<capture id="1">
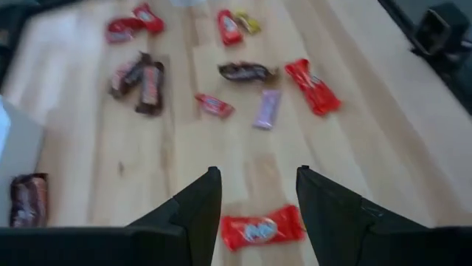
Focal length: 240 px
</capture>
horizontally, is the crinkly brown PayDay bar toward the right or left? Left.
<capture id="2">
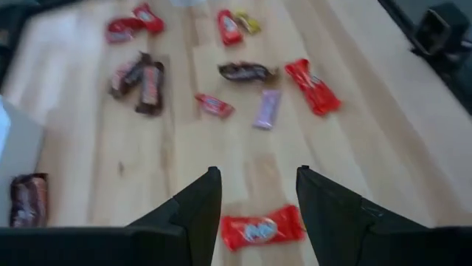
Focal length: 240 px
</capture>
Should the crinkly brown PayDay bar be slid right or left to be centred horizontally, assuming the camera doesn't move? Right.
